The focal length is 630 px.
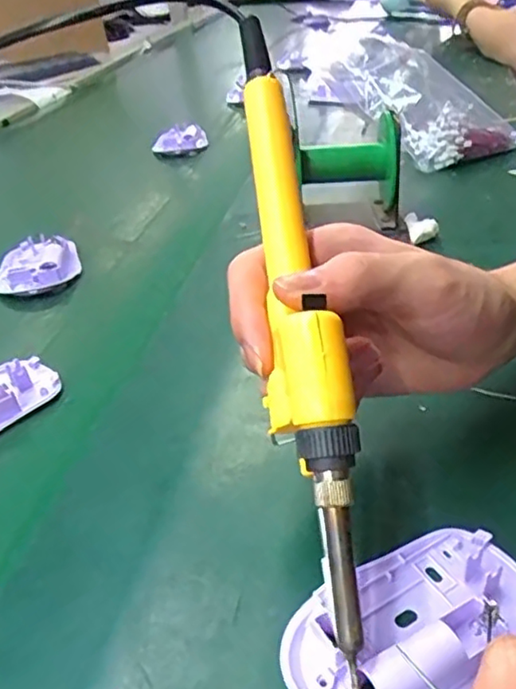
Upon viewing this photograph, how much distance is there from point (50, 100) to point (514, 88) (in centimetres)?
66.0

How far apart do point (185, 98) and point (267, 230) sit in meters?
1.319

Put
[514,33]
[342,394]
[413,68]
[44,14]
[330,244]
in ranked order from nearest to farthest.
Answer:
[342,394] < [330,244] < [413,68] < [514,33] < [44,14]

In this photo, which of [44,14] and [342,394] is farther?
[44,14]

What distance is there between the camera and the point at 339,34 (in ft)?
4.510

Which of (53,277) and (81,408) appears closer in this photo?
(81,408)

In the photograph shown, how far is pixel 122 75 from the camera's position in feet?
3.848

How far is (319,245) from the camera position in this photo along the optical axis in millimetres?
246

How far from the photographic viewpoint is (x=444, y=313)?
226mm

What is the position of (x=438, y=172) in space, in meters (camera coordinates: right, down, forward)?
(0.169, -0.161, 0.585)

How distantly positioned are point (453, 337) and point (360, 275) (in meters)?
0.049

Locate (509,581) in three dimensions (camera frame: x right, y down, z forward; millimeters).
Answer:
(94, 88, 226)

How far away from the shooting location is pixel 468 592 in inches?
8.90

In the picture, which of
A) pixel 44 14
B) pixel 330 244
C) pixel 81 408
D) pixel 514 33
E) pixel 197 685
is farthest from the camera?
pixel 44 14

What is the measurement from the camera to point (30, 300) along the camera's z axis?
0.463 metres

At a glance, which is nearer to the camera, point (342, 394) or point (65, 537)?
point (342, 394)

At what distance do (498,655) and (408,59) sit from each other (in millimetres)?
667

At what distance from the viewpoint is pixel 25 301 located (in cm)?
46.2

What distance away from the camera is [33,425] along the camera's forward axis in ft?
1.127

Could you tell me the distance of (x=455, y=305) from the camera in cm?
22.7

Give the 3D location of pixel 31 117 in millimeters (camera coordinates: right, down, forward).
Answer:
(-312, -315, 921)

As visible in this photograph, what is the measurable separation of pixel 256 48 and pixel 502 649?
235mm

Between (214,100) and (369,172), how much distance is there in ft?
4.025
